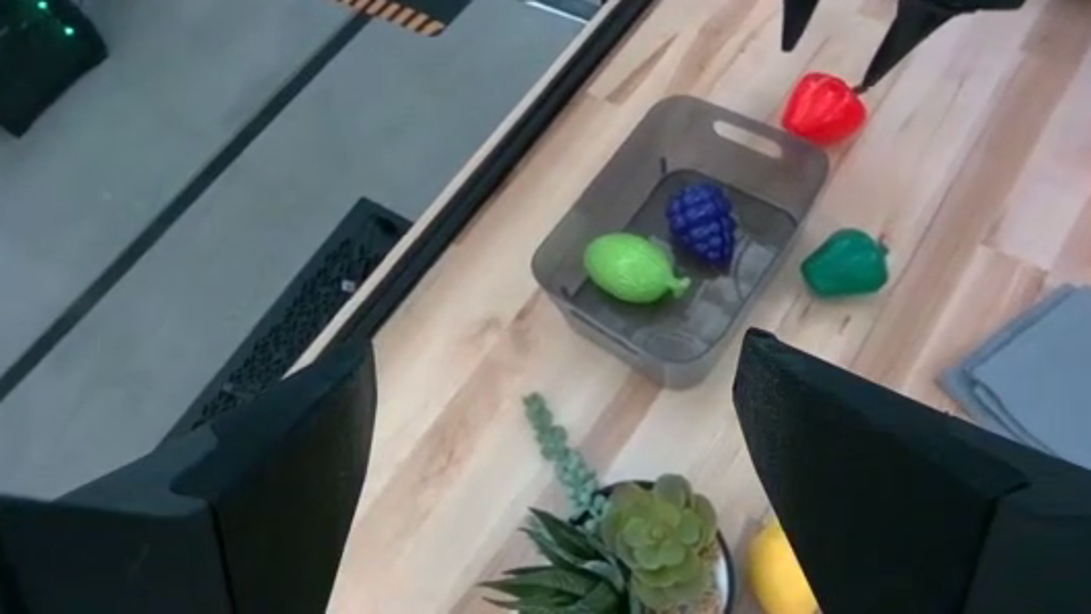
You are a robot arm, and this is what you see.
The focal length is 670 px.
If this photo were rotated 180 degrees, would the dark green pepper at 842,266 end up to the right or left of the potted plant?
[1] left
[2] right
1
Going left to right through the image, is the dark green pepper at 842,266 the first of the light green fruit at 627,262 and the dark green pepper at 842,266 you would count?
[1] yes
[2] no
2
